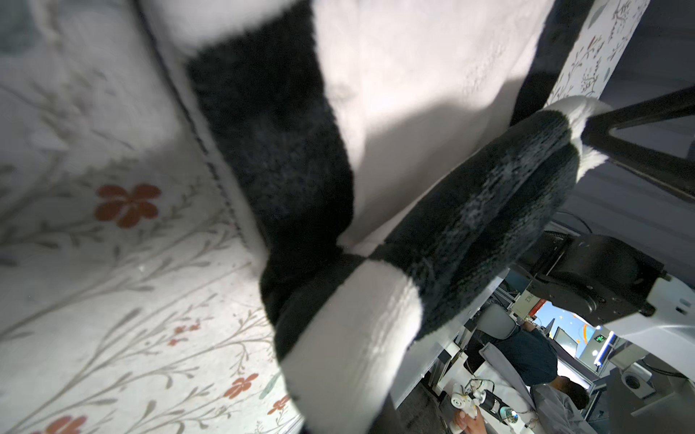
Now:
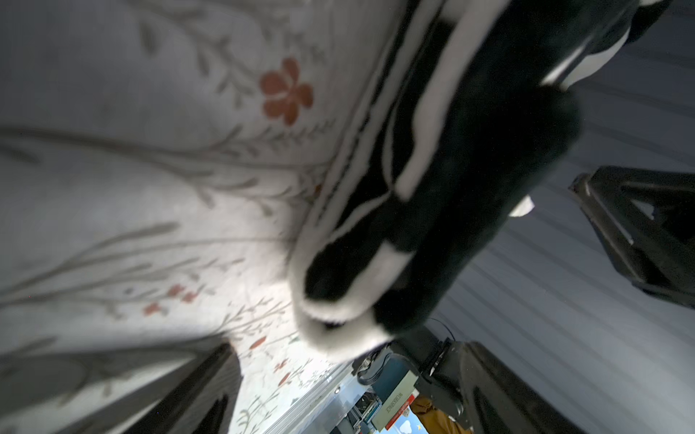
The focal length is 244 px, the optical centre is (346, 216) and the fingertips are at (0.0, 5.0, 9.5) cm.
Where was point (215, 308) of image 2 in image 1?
[224, 322]
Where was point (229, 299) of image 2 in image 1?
[231, 313]
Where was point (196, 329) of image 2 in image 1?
[221, 335]
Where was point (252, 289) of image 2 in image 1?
[247, 301]
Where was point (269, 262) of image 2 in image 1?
[244, 283]
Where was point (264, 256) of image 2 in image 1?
[234, 283]
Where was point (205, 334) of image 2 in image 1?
[232, 334]
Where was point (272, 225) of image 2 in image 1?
[219, 267]
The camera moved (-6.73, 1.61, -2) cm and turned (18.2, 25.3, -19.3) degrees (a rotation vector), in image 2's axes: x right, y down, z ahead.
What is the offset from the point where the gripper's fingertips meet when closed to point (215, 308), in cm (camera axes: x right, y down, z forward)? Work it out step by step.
Match in image 1: (224, 322)
Lens distortion: small
Corrected for the turn = (224, 322) rotated by (-18.2, -25.3, 19.3) degrees = (-124, 416)
Shift in x = -124 - 215 = -339 px
Pixels from centre = -124 - 346 = -470 px
Depth = (focal length * move right - pixels from centre * move ahead) / shift = (244 * (-6.73) - (-470) * (-2)) / (-339) = (-1642.12 - 940) / (-339) = -2582.12 / (-339) = 7.6 cm
Right of the camera: about -4.1 cm
Down from the camera: about 2.7 cm
From the fingertips = (right, down, depth) - fingertips = (-4.1, 2.7, 7.6) - (0.0, 5.0, 9.5) = (-4.1, -2.3, -1.9) cm
Would the fingertips close on that exact spot? no
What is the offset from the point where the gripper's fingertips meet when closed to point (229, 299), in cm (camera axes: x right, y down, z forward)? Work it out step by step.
Match in image 1: (231, 313)
Lens distortion: small
Corrected for the turn = (231, 313) rotated by (-18.2, -25.3, 19.3) degrees = (-88, 397)
Shift in x = -88 - 229 = -317 px
Pixels from centre = -88 - 346 = -434 px
Depth = (focal length * move right - pixels from centre * move ahead) / shift = (244 * (-6.73) - (-434) * (-2)) / (-317) = (-1642.12 - 868) / (-317) = -2510.12 / (-317) = 7.9 cm
Right of the camera: about -3.8 cm
Down from the camera: about 2.5 cm
From the fingertips = (right, down, depth) - fingertips = (-3.8, 2.5, 7.9) - (0.0, 5.0, 9.5) = (-3.8, -2.5, -1.6) cm
Would the fingertips close on that exact spot? no
